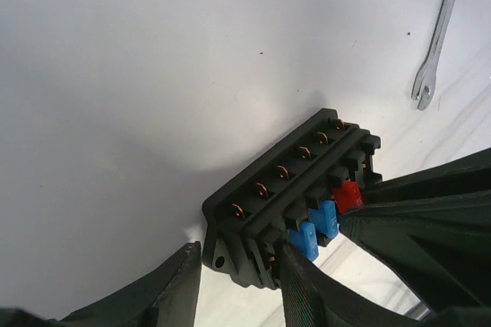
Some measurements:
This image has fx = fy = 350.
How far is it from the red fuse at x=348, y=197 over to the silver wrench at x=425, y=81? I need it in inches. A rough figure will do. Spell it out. seven inches
